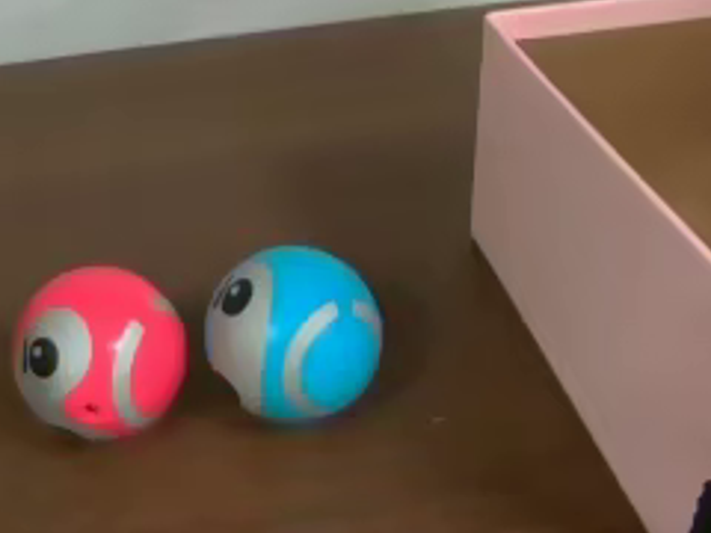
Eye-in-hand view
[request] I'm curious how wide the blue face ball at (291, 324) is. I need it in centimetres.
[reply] About 5.7cm, judging by the image.
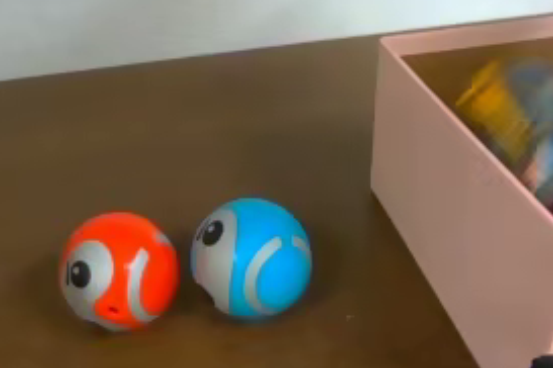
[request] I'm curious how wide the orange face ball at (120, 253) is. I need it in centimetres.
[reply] About 5.5cm, judging by the image.
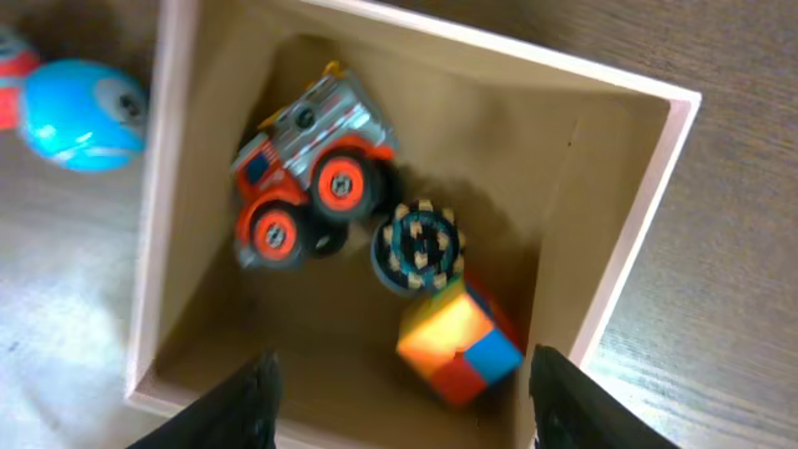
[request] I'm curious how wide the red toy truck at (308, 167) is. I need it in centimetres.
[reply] About 9.7cm, judging by the image.
